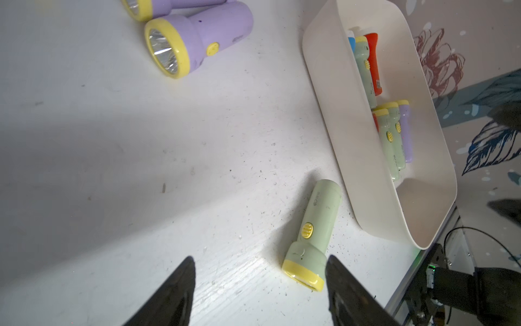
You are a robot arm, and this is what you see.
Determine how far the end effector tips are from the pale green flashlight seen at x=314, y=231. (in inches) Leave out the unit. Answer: 5.4
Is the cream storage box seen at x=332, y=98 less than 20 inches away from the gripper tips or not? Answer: yes
